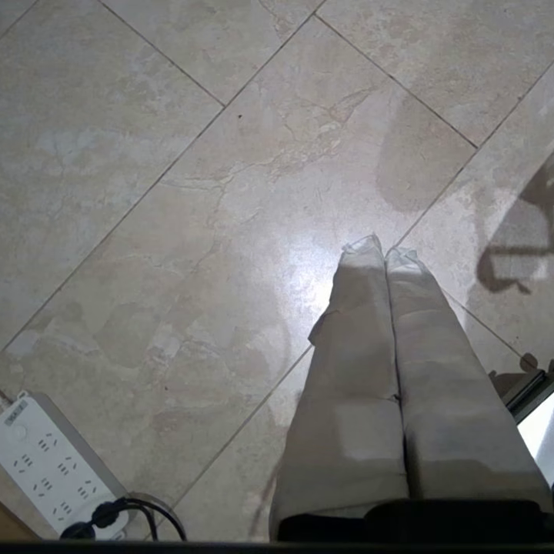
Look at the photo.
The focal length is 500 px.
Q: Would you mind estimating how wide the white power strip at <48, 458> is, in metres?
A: Around 0.107 m across.
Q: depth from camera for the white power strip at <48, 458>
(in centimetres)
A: Its depth is about 69.9 cm.
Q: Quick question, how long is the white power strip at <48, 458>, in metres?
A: It measures roughly 0.190 m.
